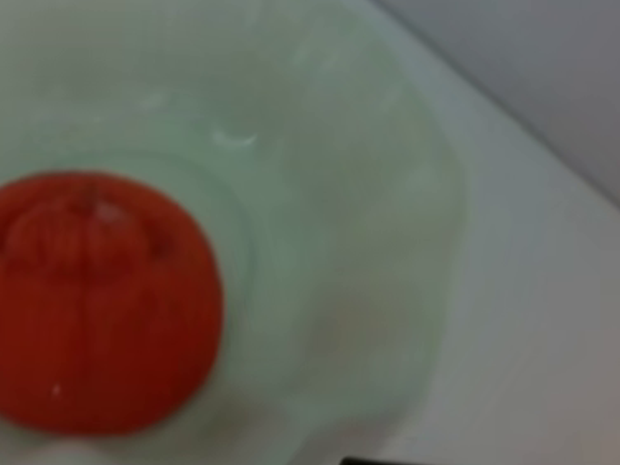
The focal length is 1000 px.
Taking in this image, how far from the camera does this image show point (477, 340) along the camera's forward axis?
356mm

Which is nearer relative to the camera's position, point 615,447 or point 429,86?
point 615,447

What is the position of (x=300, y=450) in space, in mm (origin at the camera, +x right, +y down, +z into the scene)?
(-3, 69, 319)

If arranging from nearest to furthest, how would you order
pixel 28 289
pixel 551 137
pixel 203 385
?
pixel 28 289
pixel 203 385
pixel 551 137

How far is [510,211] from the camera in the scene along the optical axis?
38.7cm

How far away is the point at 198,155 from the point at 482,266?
4.48 inches

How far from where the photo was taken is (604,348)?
0.362 metres

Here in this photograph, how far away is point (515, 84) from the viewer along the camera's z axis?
1.302 feet

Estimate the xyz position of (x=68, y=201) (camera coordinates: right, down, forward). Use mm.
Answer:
(-68, -9, 284)

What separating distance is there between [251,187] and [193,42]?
0.058 meters

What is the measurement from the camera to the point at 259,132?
37.3cm

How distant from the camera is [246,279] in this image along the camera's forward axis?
352mm

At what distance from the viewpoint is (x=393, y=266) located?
0.349 metres

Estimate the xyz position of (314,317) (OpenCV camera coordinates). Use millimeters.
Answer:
(1, 29, 345)

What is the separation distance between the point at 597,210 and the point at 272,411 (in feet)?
0.531

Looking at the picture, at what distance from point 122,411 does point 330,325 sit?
0.270 feet

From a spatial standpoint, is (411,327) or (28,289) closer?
(28,289)

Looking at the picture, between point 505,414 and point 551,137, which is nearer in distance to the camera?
point 505,414

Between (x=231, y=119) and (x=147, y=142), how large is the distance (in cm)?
3.2

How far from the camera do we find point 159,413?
299mm

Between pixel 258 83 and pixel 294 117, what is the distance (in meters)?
0.020

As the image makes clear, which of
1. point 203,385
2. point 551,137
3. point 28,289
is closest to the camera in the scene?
point 28,289

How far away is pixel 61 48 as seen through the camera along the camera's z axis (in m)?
0.358
